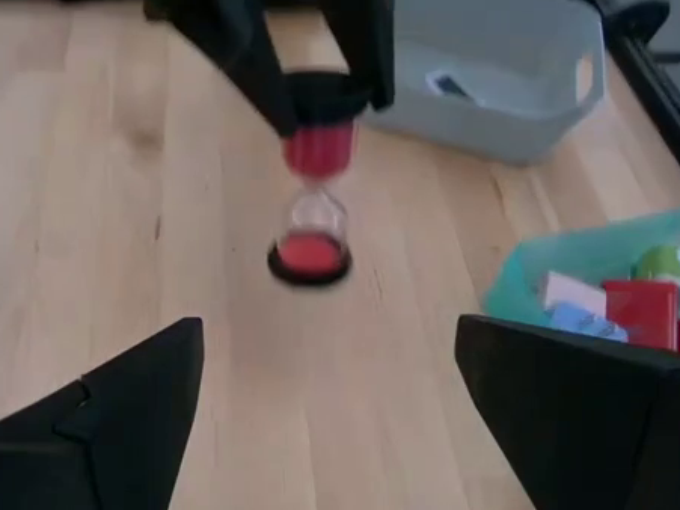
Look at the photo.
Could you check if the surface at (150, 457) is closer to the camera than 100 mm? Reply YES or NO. YES
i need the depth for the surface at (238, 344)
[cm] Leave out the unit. 33.2
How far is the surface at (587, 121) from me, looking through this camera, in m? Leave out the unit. 0.504
